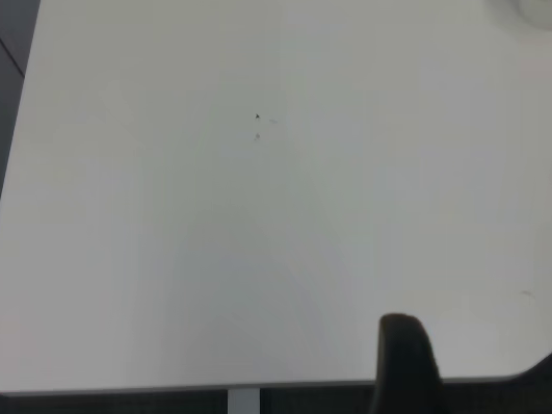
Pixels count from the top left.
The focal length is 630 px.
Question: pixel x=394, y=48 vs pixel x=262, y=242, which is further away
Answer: pixel x=394, y=48

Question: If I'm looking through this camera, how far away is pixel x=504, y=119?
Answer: 0.541m

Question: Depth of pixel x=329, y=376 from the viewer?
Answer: 0.453m

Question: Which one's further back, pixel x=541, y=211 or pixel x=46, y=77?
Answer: pixel x=46, y=77

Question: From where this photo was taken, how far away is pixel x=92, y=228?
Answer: 0.520m

